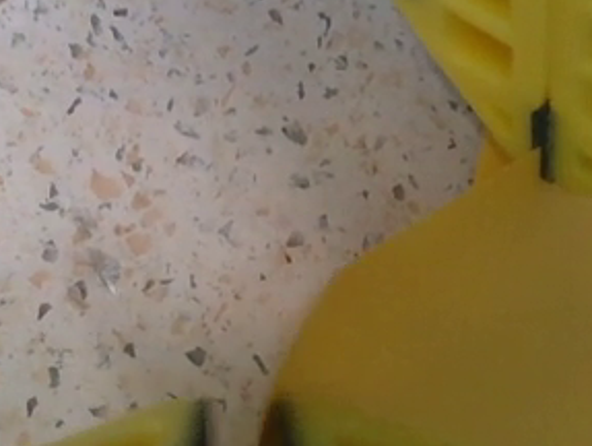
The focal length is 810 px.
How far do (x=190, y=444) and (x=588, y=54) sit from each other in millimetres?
58

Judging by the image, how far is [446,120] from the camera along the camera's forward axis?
0.474ft

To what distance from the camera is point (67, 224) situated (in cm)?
12.5

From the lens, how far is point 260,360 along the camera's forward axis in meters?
0.132

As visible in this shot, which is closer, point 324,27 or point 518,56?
point 518,56

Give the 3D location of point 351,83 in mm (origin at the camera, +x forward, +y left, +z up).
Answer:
(140, -10, 24)

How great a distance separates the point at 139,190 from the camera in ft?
0.423

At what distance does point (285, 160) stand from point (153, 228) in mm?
25

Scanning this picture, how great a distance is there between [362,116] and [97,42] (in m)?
0.047

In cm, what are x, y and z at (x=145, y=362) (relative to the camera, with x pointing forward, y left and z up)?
(12.7, 2.4, -2.2)

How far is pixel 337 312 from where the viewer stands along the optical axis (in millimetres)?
135

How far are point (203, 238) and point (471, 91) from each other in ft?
0.157

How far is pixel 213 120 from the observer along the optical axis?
13.3 centimetres

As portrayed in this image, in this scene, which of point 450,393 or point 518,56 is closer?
point 518,56

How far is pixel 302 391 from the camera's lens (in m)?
0.133

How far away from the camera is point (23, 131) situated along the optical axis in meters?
0.124

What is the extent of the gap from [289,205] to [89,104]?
37 millimetres

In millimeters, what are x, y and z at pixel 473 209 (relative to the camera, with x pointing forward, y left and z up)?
(139, -30, 3)

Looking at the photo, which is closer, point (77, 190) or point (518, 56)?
point (518, 56)

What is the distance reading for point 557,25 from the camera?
0.282ft

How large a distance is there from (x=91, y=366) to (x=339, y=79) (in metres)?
0.063
